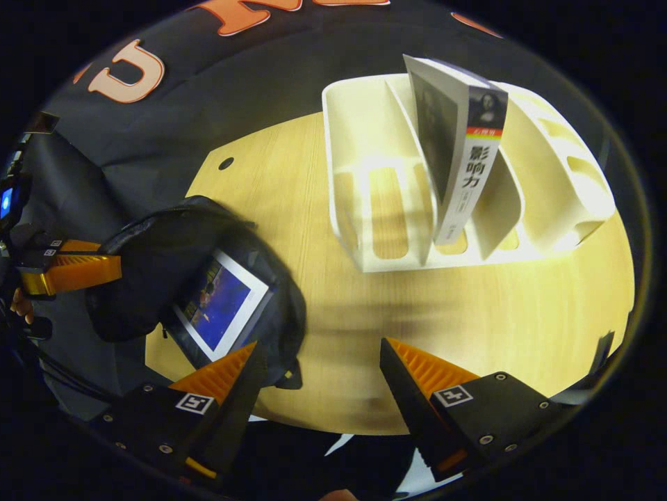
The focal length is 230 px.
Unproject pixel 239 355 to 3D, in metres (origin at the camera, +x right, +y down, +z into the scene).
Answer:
(-0.057, 0.073, 0.115)

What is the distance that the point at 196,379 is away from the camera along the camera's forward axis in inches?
3.16

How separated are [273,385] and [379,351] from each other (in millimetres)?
161

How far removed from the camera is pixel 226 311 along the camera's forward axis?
0.935ft

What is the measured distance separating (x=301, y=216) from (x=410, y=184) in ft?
0.61

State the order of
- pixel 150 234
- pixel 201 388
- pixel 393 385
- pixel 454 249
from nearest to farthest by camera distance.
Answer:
1. pixel 201 388
2. pixel 393 385
3. pixel 150 234
4. pixel 454 249

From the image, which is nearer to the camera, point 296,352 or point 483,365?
point 483,365

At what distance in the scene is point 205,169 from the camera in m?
0.60

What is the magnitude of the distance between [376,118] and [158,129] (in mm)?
696

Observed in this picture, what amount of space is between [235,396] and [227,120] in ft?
2.38

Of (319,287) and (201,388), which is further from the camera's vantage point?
(319,287)

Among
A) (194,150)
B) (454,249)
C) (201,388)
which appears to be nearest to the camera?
(201,388)

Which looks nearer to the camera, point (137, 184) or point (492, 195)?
point (492, 195)

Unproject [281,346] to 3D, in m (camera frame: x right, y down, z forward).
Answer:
(-0.064, 0.138, 0.256)

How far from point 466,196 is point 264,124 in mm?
624

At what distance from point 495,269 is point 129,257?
1.323 ft

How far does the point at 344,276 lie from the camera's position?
296mm

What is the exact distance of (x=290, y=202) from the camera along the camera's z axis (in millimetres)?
392

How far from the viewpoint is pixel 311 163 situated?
42.3 cm

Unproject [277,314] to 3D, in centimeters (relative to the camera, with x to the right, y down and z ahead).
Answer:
(-7.0, 9.2, 26.8)

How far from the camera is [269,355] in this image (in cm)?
25.3

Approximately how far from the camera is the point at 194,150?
616 mm

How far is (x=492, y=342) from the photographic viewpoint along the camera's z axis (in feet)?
0.63
